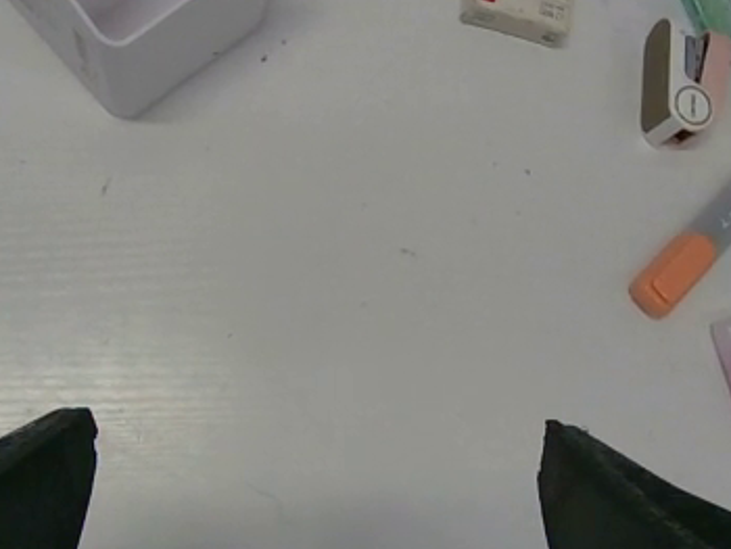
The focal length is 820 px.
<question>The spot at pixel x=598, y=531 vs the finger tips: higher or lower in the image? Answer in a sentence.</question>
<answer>In the image, the spot at pixel x=598, y=531 appears lower than the finger tips.</answer>
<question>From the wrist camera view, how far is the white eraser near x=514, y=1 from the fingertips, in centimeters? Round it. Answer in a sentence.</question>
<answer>The distance separating the white eraser near x=514, y=1 from the fingertips is 33 centimeters.</answer>
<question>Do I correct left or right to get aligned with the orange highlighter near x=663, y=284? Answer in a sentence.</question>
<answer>To bring the tool in line with the orange highlighter near x=663, y=284, nudge it right.</answer>
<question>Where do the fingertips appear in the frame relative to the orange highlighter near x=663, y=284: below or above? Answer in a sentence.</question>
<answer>The fingertips appear below the orange highlighter near x=663, y=284 in the frame.</answer>
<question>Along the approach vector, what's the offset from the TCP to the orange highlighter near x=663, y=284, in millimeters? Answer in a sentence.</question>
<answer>The approach-axis offset between the TCP and the orange highlighter near x=663, y=284 is 196 millimeters.</answer>
